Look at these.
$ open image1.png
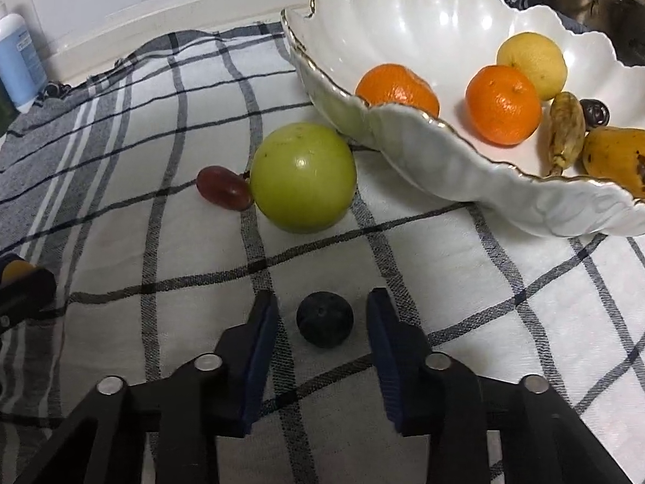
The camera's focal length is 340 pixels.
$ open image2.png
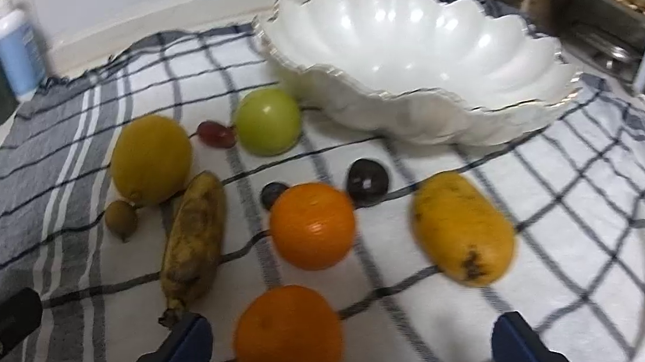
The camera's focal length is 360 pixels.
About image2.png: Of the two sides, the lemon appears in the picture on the left.
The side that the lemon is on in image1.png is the right.
